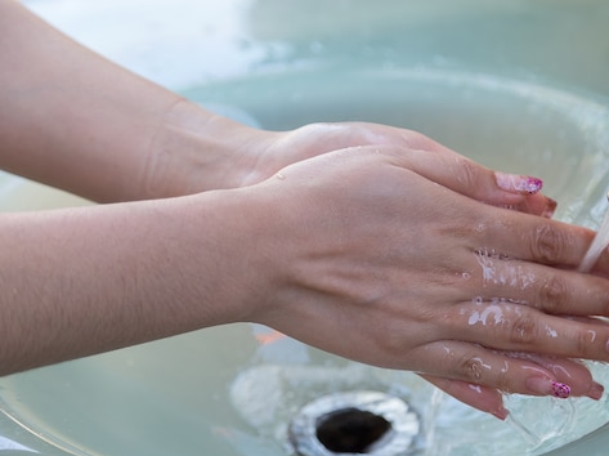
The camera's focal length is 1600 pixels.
### Is pixel (52, 250) or is the sink drain seen at (354, 430) the farther one from the camera? Answer in a sentence.
The sink drain seen at (354, 430) is the more distant one.

### Which is the far one, pixel (587, 332) or pixel (395, 415)? Answer in a sentence.
Pixel (395, 415) is more distant.

### how far pixel (149, 110) from the sink drain seen at (354, 430)
Report lengths in meters. Tell me briefly.
Looks like 0.182 m.

### distance from camera to pixel (149, 110)? Report lengths in meters. Answer in a sentence.
I'd say 0.766 m.

### how far between pixel (587, 332) and pixel (52, 250)
Report lengths in meters. Tell me briefly.
Somewhere around 0.225 m.

